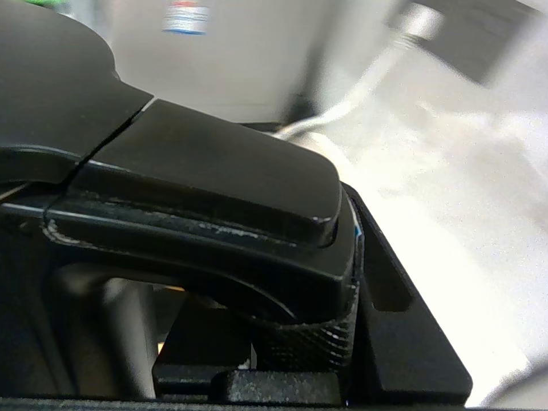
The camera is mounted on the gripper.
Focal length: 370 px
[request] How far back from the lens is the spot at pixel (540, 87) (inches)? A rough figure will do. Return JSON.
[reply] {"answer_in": 16}
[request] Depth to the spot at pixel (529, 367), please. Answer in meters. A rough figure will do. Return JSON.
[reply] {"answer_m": 0.46}
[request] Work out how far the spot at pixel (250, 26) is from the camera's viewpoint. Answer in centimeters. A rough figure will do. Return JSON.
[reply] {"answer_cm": 51}
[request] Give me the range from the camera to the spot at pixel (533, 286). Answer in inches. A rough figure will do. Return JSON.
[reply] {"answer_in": 18}
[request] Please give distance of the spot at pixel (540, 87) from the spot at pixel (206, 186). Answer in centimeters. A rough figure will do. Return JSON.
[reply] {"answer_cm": 47}
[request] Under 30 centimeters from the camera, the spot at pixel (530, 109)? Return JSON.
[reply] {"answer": false}
